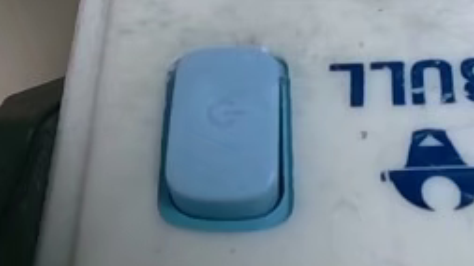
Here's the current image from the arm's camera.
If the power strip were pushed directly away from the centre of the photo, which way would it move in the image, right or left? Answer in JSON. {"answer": "right"}
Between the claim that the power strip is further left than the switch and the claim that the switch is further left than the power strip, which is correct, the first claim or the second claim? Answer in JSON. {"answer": "the second claim"}
